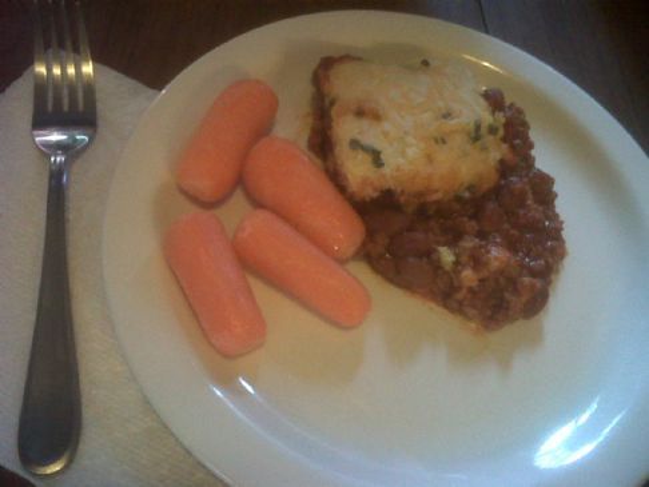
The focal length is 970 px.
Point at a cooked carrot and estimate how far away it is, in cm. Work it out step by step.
Position in the image: (214, 283)
Edges: (183, 216), (247, 351)
Apparent size = √((247 − 183)² + (351 − 216)²) = 149 px
Actual size ≈ 5.6 cm
Depth = focal length × actual size / apparent size = 970 × 5.6 / 149 = 36.5 cm
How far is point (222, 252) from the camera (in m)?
0.371
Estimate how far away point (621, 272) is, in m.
0.412
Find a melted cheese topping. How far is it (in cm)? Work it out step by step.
Position in the image: (411, 131)
Edges: (329, 104), (500, 158)
Apparent size = √((500 − 329)² + (158 − 104)²) = 179 px
Actual size ≈ 7.3 cm
Depth = focal length × actual size / apparent size = 970 × 7.3 / 179 = 39.6 cm
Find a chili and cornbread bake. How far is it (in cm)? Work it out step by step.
Position in the image: (440, 184)
Edges: (338, 59), (541, 307)
Apparent size = √((541 − 338)² + (307 − 59)²) = 320 px
Actual size ≈ 13.1 cm
Depth = focal length × actual size / apparent size = 970 × 13.1 / 320 = 39.7 cm
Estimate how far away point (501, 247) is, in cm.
39.3
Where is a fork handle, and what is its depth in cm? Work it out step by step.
Position in the image: (51, 350)
Edges: (48, 472), (59, 155)
Apparent size = √((59 − 48)² + (472 − 155)²) = 317 px
Actual size ≈ 11.4 cm
Depth = focal length × actual size / apparent size = 970 × 11.4 / 317 = 34.9 cm
